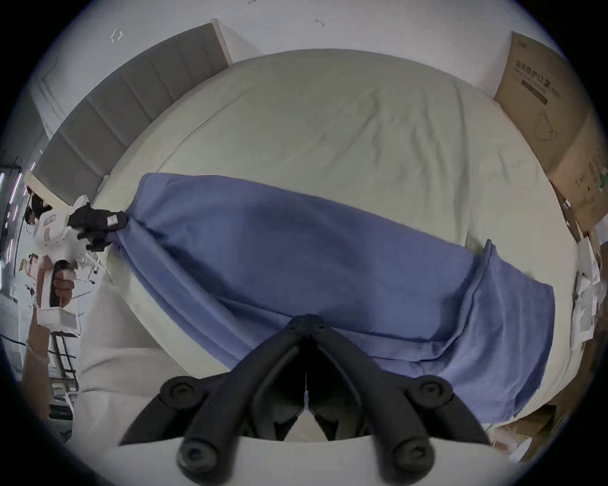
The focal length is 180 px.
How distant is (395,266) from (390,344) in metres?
0.064

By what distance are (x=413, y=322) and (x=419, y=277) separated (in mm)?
39

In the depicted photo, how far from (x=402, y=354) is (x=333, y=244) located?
0.357 feet

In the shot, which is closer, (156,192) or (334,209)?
(334,209)

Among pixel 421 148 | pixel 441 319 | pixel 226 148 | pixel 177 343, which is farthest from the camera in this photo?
pixel 226 148

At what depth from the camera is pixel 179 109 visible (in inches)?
16.07

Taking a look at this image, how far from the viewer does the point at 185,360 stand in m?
0.132

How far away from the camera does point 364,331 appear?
12.5 cm

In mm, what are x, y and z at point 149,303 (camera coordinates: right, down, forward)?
(-190, 75, 160)

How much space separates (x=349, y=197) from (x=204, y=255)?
0.156 metres

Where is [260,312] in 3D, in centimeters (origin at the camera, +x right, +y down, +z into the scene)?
(-3.6, 5.7, 13.9)

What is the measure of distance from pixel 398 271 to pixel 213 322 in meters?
0.169

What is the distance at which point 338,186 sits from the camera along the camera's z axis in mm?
179

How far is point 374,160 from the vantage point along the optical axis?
0.609ft

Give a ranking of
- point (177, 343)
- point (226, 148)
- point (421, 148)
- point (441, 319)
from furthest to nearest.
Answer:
point (226, 148), point (421, 148), point (177, 343), point (441, 319)

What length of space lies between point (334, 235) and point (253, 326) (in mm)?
103

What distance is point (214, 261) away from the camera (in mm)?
159

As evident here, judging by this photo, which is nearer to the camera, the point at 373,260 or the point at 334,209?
the point at 373,260

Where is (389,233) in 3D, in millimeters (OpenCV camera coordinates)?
(77, -9, 150)

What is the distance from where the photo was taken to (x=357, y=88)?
0.881 feet

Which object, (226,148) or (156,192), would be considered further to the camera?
(226,148)

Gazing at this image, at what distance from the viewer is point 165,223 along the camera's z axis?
181 millimetres

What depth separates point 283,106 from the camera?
0.264 m
